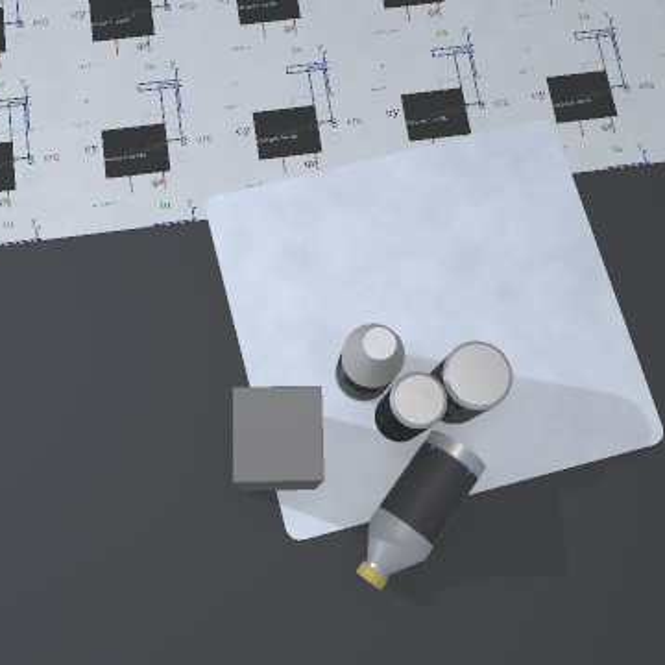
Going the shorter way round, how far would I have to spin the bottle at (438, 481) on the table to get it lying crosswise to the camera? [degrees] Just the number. 54
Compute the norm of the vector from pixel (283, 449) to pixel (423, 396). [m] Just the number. 0.148
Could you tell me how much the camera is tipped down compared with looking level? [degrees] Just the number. 76
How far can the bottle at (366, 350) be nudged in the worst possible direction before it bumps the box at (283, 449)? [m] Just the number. 0.039
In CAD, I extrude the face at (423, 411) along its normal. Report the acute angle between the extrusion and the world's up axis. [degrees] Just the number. 1
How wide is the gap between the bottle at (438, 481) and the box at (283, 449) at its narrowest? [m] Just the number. 0.061
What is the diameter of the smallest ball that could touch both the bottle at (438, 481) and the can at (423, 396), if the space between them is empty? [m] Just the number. 0.007
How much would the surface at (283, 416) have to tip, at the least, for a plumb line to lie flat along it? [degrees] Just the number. 90
